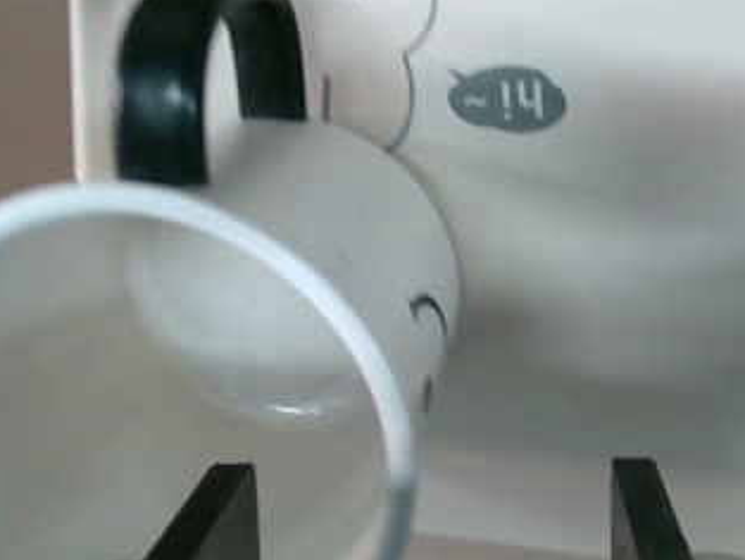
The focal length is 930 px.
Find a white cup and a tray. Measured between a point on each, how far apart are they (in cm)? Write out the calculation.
White cup: pixel (96, 341), depth ~ 21.5 cm
Tray: pixel (720, 39), depth ~ 21.1 cm
Difference across the image ~ 16.1 cm
Depth difference = 21.5 - 21.1 = 0.4 cm
Total distance = sqrt(difference across the image**2 + depth difference**2) = sqrt(16.1**2 + 0.4**2) = 16.1 cm
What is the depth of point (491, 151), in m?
0.22
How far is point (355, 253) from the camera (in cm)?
16.2
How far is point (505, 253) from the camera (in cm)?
22.7
